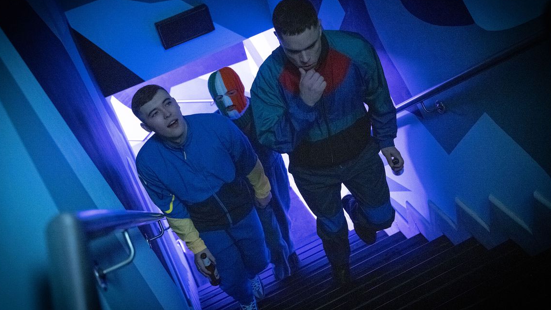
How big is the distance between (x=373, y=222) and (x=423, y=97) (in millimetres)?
933

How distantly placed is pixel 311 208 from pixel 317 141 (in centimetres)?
52

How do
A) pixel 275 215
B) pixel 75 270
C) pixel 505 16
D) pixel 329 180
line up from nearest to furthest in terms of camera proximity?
pixel 75 270 → pixel 505 16 → pixel 329 180 → pixel 275 215

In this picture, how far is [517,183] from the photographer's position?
62.7 inches

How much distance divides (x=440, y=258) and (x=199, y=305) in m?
2.29

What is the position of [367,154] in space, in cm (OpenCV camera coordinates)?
(54, -1, 206)

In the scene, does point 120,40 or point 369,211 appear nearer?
point 369,211

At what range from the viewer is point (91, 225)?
715mm

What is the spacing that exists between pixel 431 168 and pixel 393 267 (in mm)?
727

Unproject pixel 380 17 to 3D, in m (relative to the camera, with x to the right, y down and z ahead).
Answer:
(0.61, -0.80, 2.04)

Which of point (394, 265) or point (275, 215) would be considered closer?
point (394, 265)

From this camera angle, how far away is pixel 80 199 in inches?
50.1

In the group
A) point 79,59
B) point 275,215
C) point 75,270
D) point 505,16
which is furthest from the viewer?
point 275,215

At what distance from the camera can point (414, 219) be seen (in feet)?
9.31

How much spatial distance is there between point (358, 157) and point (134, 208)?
61.0 inches

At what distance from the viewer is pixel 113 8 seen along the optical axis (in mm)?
2719

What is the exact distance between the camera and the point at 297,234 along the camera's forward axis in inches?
174

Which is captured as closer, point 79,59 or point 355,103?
point 355,103

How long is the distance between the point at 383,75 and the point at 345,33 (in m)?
0.29

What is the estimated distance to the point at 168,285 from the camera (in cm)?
226

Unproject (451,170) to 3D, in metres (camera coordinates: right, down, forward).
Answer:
(1.04, 0.09, 2.07)

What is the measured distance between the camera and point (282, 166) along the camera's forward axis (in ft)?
10.1

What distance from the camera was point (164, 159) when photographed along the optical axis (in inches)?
80.6
